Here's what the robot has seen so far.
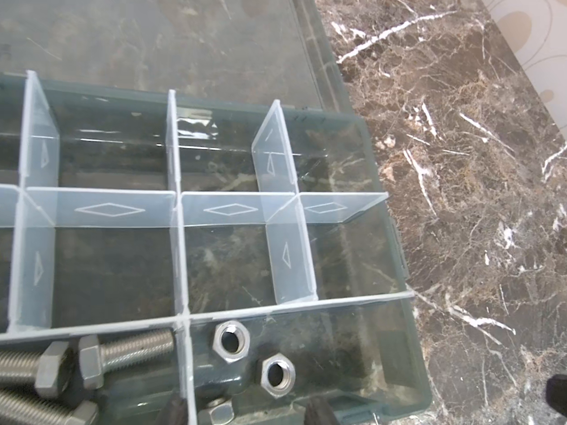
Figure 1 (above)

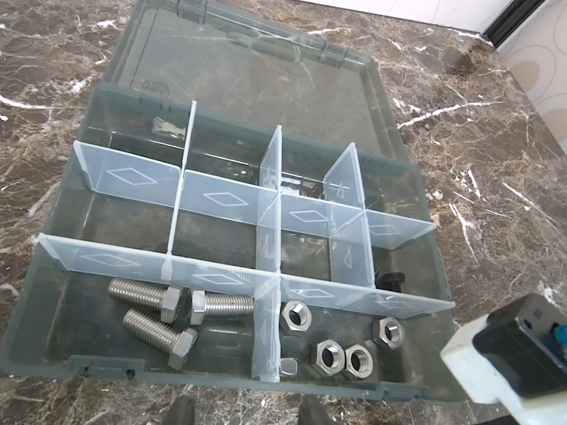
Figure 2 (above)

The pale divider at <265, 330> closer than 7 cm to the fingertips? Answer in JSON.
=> {"answer": false}
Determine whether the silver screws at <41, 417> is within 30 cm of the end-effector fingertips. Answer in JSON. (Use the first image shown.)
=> {"answer": true}
